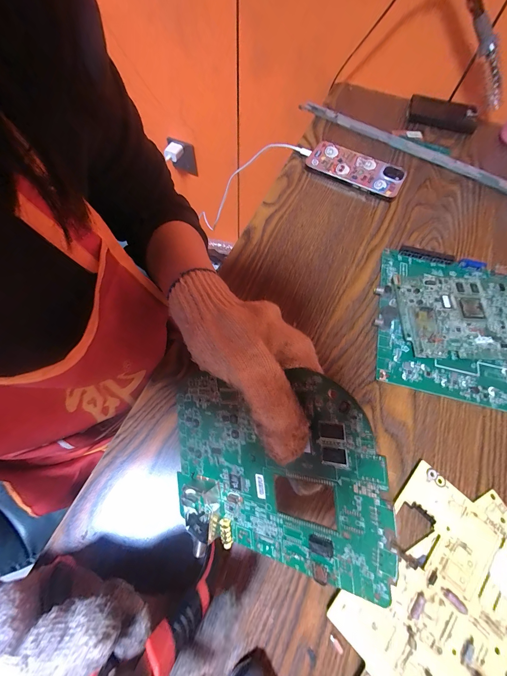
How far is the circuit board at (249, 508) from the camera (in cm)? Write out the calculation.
Opposite edges: (304, 369), (306, 576)
Actual span across the view ≈ 13.4 cm
Span in pixels = √((306 - 304)² + (576 - 369)²) = 207 px
Focal length ≈ 270 px
Depth = focal length × actual span / span in pixels = 270 × 13.4 / 207 = 17.5 cm
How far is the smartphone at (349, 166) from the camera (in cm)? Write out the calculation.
Opposite edges: (309, 154), (401, 187)
Actual span across the view ≈ 15.2 cm
Span in pixels = √((401 - 309)² + (187 - 154)²) = 98 px
Depth = focal length × actual span / span in pixels = 270 × 15.2 / 98 = 41.9 cm
